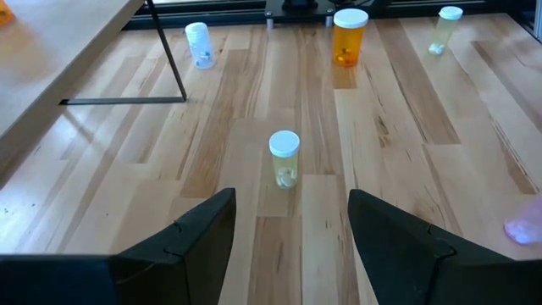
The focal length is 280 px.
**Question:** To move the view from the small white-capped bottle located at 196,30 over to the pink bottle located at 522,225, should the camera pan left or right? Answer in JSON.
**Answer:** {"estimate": "right"}

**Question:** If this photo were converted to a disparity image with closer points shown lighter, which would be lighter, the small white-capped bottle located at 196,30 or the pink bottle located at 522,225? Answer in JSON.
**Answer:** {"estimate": "the pink bottle"}

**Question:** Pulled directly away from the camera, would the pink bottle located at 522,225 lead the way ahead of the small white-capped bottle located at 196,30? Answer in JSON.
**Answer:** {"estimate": "no"}

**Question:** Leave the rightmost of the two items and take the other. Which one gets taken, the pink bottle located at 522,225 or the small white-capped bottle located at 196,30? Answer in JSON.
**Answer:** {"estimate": "the small white-capped bottle"}

